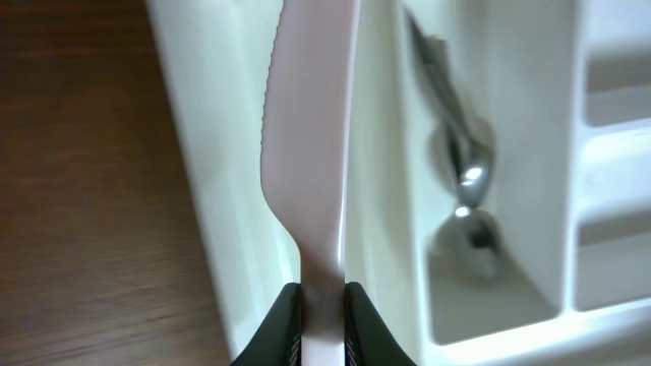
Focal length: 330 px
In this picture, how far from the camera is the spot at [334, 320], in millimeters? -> 84 millimeters
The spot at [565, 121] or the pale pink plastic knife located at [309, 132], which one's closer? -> The pale pink plastic knife located at [309, 132]
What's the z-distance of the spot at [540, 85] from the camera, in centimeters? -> 16.3 centimeters
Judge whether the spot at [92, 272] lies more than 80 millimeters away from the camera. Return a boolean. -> True
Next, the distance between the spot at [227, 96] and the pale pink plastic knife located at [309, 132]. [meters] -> 0.113 meters
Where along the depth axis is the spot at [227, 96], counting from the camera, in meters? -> 0.175 meters
